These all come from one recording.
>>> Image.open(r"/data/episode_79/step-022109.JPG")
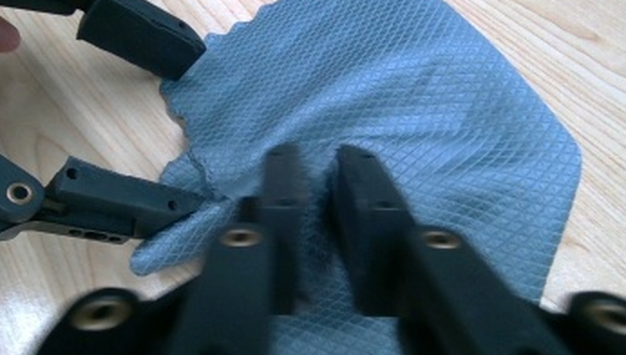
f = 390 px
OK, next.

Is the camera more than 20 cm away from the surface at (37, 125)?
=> No.
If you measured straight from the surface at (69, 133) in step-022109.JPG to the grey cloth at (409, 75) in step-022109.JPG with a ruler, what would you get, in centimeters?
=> 12.4 cm.
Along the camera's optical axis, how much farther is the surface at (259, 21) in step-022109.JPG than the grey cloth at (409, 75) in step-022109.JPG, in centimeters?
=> 4.4 cm.
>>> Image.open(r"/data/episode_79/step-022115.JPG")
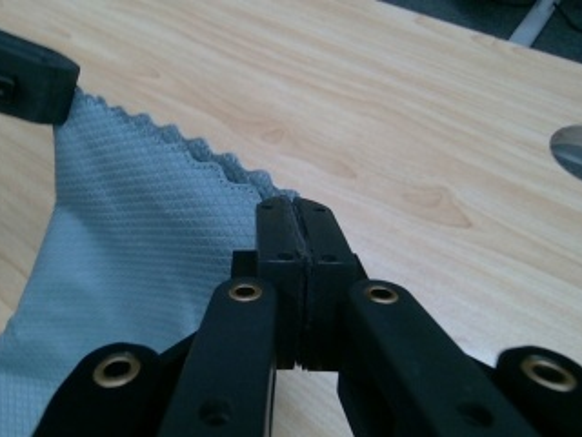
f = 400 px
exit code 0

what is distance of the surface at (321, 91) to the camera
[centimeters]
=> 27.7 cm.
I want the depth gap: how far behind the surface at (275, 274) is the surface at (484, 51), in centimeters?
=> 22.7 cm.
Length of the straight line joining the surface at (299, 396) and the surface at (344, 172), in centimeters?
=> 12.7 cm.
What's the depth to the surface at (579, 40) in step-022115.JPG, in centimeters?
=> 117.9 cm.
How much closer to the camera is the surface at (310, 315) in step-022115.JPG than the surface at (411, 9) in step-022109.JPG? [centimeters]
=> 6.5 cm.
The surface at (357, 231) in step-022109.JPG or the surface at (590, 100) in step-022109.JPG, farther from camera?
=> The surface at (590, 100) in step-022109.JPG.
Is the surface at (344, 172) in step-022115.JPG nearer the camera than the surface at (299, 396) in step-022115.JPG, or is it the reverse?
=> The surface at (299, 396) in step-022115.JPG.
